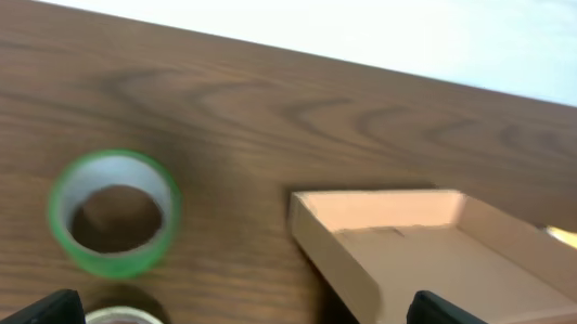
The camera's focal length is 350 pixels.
Operator: If I add a logo on one half, which half keeps it off the tape roll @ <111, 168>, right or left?
Robot: right
Operator: Suppose the left side of the image were blacked out. Would the part of the box @ <399, 242> be hidden?
Robot: no
Operator: A puck slides from the tape roll horizontally toward the left border of the image. Will it go over the image's central vertical line?
Robot: no
